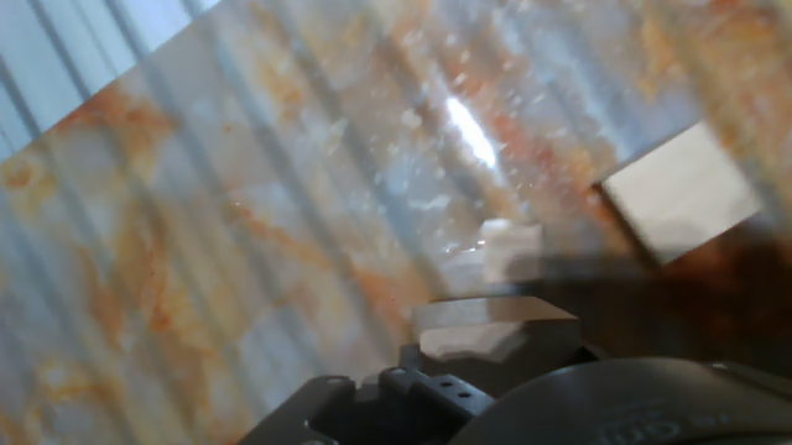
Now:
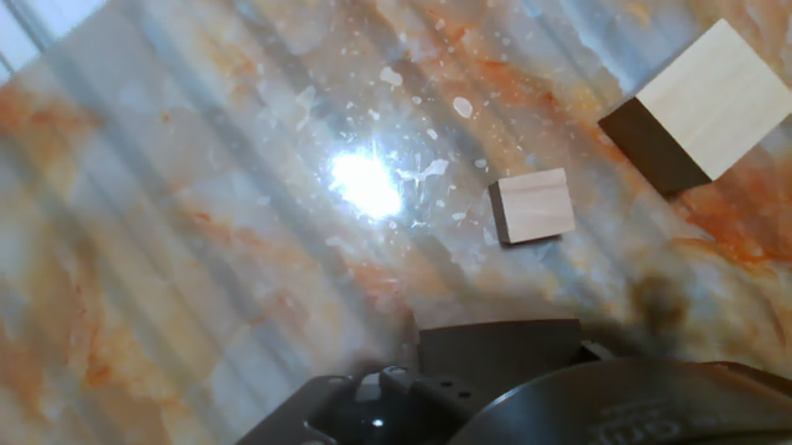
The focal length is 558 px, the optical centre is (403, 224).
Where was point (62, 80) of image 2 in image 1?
[151, 88]
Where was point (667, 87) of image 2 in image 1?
[640, 175]
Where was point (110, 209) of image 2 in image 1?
[179, 197]
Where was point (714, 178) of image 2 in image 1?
[662, 263]
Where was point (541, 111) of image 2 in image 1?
[539, 166]
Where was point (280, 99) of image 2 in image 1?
[317, 126]
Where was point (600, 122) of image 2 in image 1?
[592, 184]
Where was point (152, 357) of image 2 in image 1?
[199, 317]
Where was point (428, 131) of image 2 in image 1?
[438, 169]
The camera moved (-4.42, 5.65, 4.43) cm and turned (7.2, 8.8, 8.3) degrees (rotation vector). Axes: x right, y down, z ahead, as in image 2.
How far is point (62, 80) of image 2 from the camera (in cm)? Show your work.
Match in image 1: (151, 88)
Lens distortion: small
With the camera's turn undone = (151, 88) rotated by (-7.2, -8.8, -8.3) degrees = (32, 198)
Shift in y = 198 - 80 = 118 px
Pixels from centre = 198 - 224 = -26 px
Depth = (focal length · move down - pixels from centre · move ahead) / shift = (558 · 5.65 - (-26) · 4.43) / 118 = (3152.7 - (-115.18)) / 118 = 3267.88 / 118 = 27.7 cm
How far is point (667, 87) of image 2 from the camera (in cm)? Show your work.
Match in image 1: (640, 175)
Lens distortion: small
With the camera's turn undone = (640, 175) rotated by (-7.2, -8.8, -8.3) degrees = (539, 220)
Shift in y = 220 - 87 = 133 px
Pixels from centre = 220 - 224 = -4 px
Depth = (focal length · move down - pixels from centre · move ahead) / shift = (558 · 5.65 - (-4) · 4.43) / 133 = (3152.7 - (-17.72)) / 133 = 3170.42 / 133 = 23.8 cm
